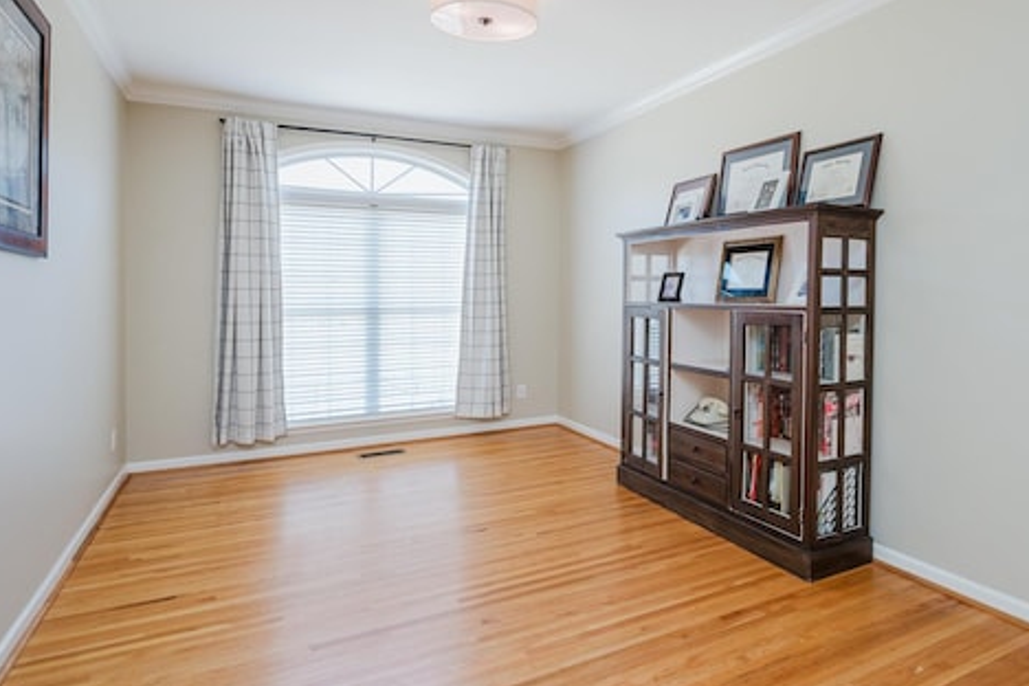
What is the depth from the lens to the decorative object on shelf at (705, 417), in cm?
355.9
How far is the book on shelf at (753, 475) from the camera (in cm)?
302.1
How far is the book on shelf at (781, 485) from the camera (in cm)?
287.8
